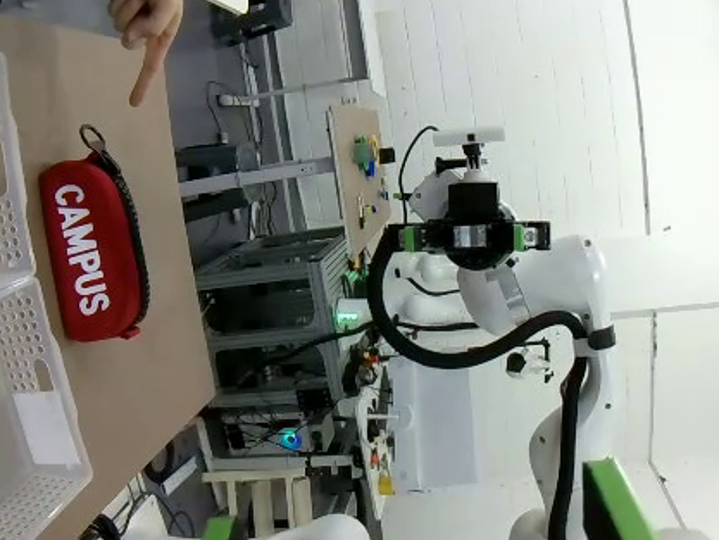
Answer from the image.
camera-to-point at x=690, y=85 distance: 3.71 m
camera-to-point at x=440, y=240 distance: 0.62 m
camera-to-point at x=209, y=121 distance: 3.34 m
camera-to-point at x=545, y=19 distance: 3.84 m
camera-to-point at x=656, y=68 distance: 3.74 m
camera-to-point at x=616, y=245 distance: 4.08 m
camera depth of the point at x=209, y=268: 2.77 m
